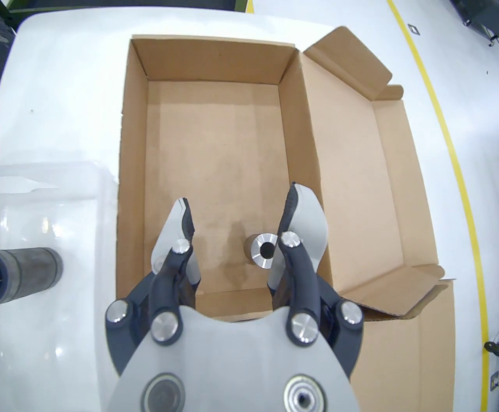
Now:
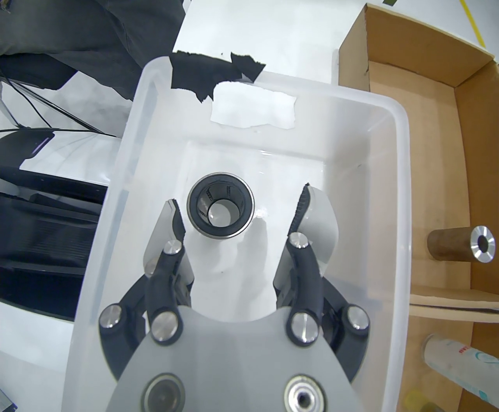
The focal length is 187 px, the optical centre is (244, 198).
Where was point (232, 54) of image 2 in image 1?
out of view
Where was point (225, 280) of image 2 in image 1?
[55, 324]
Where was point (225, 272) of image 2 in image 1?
[54, 317]
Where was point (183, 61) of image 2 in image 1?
out of view
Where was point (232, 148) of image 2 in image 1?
[43, 203]
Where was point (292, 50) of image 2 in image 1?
[99, 88]
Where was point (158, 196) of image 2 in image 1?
out of view
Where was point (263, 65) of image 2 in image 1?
out of view
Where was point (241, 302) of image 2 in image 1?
[72, 339]
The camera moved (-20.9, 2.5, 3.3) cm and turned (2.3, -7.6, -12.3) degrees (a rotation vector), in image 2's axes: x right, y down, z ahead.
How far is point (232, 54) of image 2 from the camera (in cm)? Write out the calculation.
In image 1: out of view, so can't triangulate
Depth by eye ≈ 12.3 cm
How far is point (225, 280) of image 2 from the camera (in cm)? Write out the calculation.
In image 1: (55, 324)
Lens distortion: too large to triangulate
Depth by eye ≈ 19.7 cm
